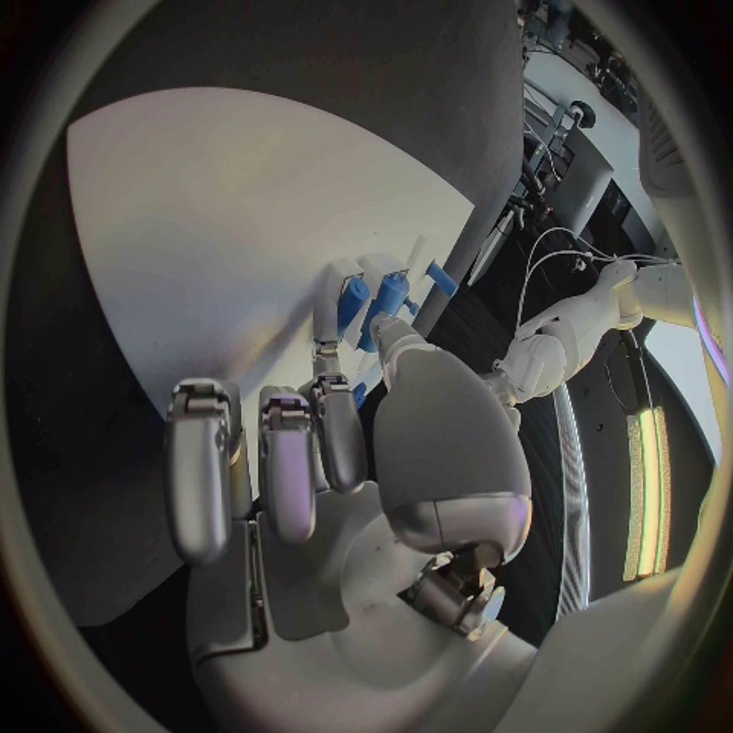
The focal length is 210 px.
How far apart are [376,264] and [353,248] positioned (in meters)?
0.02

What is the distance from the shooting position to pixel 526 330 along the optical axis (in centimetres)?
29.8

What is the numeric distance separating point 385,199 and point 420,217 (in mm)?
62

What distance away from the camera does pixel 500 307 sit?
7.086 feet

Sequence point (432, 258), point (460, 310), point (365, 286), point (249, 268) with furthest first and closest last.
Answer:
point (460, 310) > point (432, 258) > point (365, 286) > point (249, 268)

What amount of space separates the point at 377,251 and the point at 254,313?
97 mm

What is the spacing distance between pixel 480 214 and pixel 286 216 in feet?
1.29

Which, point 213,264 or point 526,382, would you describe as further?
point 526,382

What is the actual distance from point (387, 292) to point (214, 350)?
4.46 inches

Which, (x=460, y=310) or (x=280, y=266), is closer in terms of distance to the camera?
(x=280, y=266)

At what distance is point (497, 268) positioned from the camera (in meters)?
2.05

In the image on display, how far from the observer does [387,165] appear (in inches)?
3.80

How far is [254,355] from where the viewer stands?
113mm

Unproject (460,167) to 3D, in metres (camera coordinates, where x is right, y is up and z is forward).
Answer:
(0.100, 0.160, 0.155)

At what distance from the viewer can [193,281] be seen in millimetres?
60

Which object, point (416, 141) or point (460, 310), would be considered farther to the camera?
point (460, 310)

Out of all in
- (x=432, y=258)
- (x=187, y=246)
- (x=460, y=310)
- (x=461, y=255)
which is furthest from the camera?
(x=460, y=310)

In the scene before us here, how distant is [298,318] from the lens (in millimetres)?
126

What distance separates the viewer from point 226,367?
0.10m

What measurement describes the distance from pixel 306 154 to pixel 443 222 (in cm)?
19.3

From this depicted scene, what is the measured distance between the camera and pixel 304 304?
4.80 inches

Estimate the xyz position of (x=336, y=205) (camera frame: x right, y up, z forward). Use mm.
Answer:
(-12, 65, 92)

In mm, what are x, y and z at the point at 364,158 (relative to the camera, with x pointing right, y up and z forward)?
(2, 84, 83)
